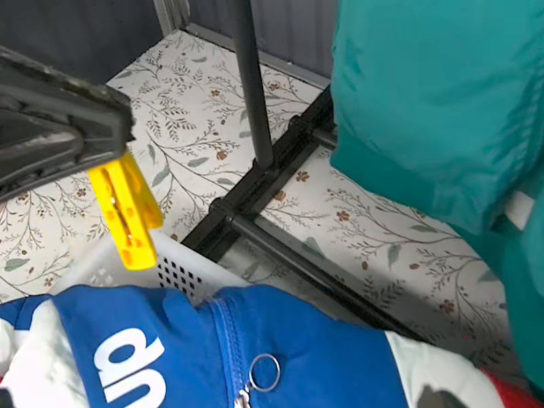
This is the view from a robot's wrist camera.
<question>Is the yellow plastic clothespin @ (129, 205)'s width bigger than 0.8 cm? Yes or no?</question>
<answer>yes</answer>
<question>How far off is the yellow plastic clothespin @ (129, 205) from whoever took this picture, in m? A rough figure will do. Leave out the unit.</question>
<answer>0.16</answer>
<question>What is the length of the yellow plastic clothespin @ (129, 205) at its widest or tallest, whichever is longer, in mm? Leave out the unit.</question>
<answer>40</answer>
